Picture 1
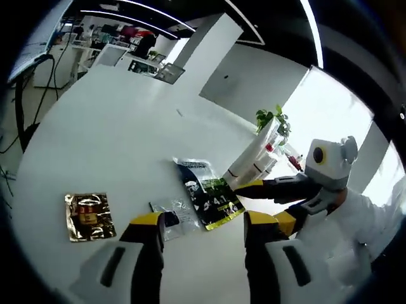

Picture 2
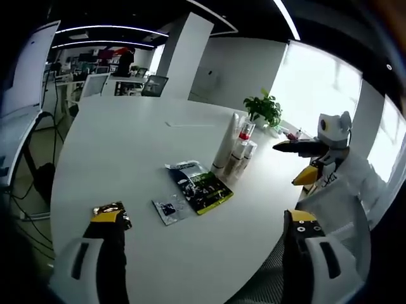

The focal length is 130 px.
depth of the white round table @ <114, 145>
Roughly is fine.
13 in

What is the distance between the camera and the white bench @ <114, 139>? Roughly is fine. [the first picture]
9 in

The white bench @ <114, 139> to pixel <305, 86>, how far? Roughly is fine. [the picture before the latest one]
123 in

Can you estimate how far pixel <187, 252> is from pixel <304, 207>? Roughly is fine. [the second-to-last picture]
6 in

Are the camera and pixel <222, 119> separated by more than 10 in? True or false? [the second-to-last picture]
True

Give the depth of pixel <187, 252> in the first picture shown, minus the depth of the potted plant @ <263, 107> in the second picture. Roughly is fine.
-36 in

